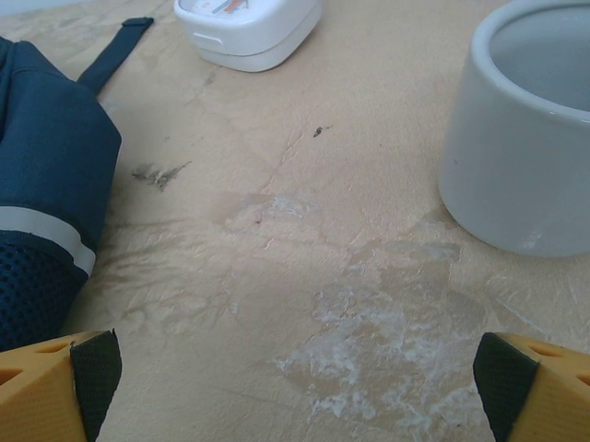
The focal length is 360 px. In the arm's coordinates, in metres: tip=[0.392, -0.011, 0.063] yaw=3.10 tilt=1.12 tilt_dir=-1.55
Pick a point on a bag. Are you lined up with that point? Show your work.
Bag: pixel (60, 140)
Spot straight below the gripper: (312, 392)
Gap right in the picture ≈ -0.106 m
Gap up in the picture ≈ 0.094 m
Picture right, in the arm's axes = (cos(yaw), sin(yaw)) = (cos(3.10), sin(3.10)) = (-0.999, 0.042)
Picture up, in the arm's axes = (-sin(yaw), cos(yaw)) = (-0.042, -0.999)
Move = gap right × picture right + gap up × picture up = -0.106 × (-0.999, 0.042) + 0.094 × (-0.042, -0.999) = (0.102, -0.098) m
New position = tip + move = (0.392, -0.011) + (0.102, -0.098) = (0.494, -0.109) m
Distance to move = √(0.102² + (-0.098)²) = 0.141 m
Lined up (within 0.02 m)? 0.141 ≥ 0.02, so no
